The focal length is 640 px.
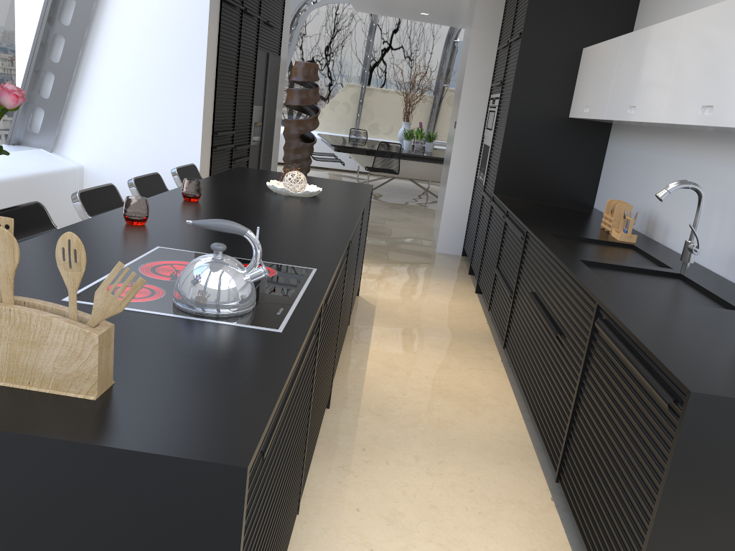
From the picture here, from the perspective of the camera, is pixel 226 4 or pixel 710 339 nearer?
pixel 710 339

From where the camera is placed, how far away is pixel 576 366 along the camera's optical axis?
8.17 ft

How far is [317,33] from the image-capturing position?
40.0 feet

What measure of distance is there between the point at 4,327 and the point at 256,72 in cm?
572

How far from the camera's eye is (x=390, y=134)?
13400 millimetres

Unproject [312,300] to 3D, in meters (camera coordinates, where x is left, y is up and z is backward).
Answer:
(0.16, -0.07, -1.87)

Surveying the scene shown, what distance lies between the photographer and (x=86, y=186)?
5.30m

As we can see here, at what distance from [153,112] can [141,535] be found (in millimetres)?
4604

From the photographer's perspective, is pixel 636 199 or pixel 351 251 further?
pixel 636 199

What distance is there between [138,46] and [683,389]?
15.5ft

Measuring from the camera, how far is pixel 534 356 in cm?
315

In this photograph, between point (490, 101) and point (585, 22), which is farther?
point (490, 101)

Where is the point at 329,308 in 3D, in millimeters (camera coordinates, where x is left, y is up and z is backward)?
(136, -120, -2290)

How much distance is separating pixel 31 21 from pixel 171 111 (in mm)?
1153

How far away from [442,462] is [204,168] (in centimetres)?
352

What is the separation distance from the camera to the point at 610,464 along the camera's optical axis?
2024 mm

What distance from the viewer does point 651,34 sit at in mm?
3469

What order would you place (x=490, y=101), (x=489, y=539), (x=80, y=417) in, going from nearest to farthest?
(x=80, y=417) < (x=489, y=539) < (x=490, y=101)

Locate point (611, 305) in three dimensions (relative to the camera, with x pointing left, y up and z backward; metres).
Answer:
(-0.86, -0.11, -2.24)

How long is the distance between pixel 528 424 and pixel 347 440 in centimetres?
97

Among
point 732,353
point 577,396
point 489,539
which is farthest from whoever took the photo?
point 577,396

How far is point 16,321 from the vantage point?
1.13 metres

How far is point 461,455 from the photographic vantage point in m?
2.79
